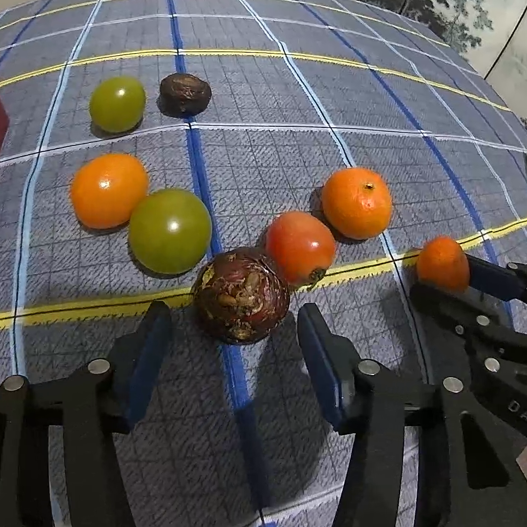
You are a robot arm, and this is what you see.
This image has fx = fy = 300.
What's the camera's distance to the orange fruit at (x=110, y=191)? Its depth is about 12.4 cm.
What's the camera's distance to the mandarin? Its depth is about 13.8 cm.
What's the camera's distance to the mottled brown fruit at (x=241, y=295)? Its depth is about 10.4 cm.
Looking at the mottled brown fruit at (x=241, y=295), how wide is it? It measures about 3.7 cm.
